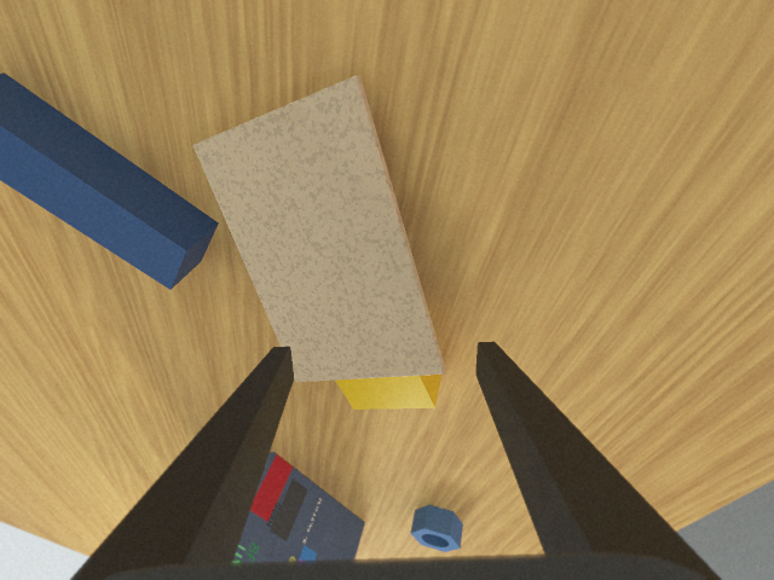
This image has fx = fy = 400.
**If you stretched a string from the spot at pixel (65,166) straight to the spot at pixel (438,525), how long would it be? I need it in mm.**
298 mm

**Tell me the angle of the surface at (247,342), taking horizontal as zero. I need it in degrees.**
0°

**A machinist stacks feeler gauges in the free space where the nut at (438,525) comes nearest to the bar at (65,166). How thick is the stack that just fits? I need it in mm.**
233 mm

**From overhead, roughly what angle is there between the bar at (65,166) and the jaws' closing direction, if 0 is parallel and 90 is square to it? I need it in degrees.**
36°

